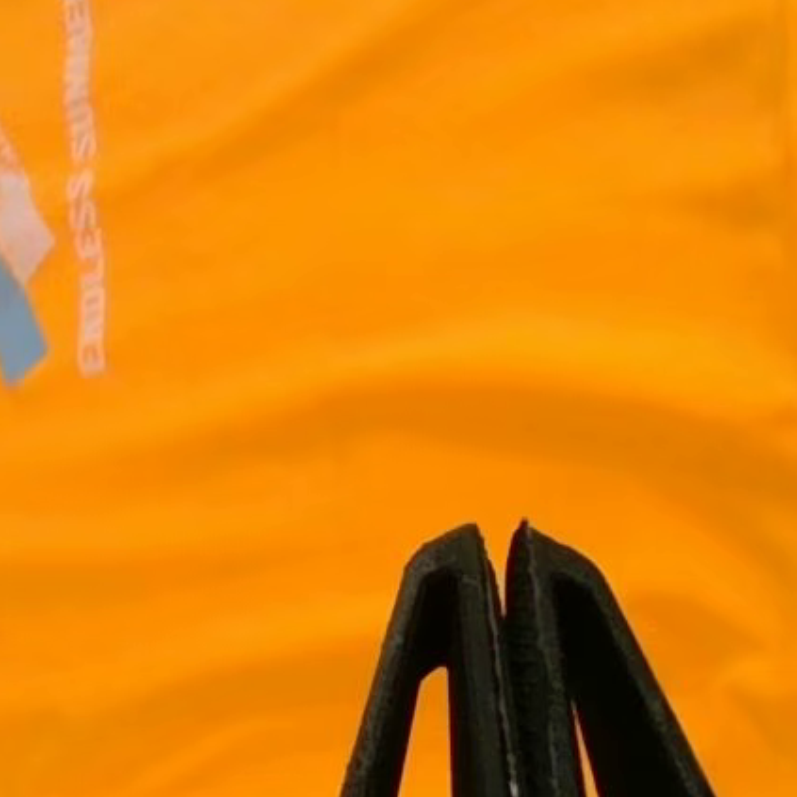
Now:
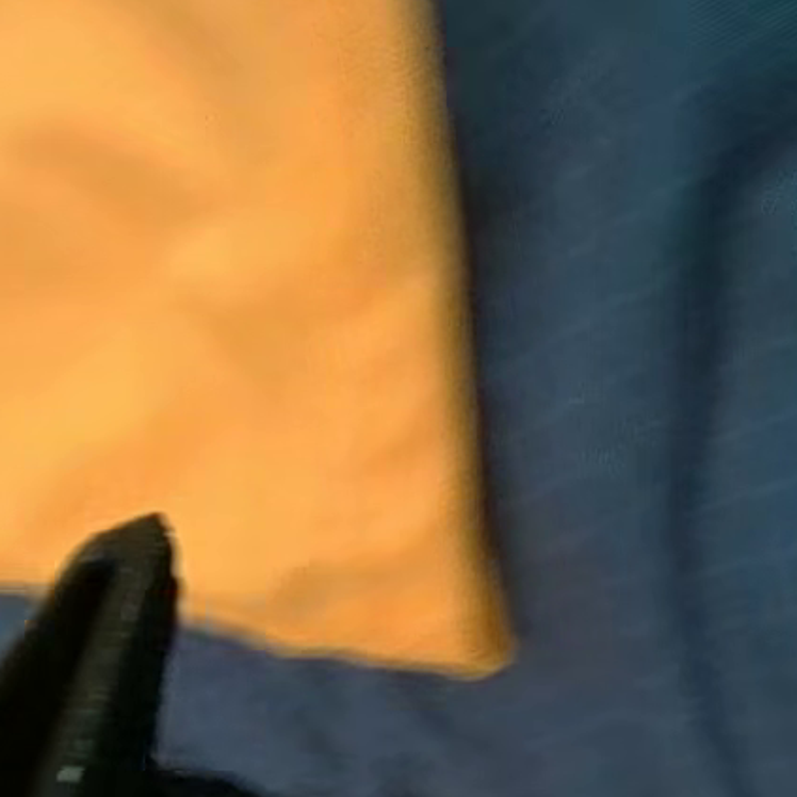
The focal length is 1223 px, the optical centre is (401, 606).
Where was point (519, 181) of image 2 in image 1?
out of view
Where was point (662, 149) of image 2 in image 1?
out of view
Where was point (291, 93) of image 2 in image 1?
out of view
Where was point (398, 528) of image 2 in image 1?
out of view
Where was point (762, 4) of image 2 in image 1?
out of view
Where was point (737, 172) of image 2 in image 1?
out of view
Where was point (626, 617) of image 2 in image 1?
out of view
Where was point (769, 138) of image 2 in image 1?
out of view
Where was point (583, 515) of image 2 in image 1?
out of view
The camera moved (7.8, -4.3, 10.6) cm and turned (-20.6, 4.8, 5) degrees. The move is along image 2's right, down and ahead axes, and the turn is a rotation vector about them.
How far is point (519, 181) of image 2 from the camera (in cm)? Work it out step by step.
Same point in image 1: out of view, so can't triangulate
Depth by eye ~ 13.8 cm
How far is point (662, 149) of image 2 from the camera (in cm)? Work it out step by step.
Same point in image 1: out of view, so can't triangulate
Depth by eye ~ 13.1 cm
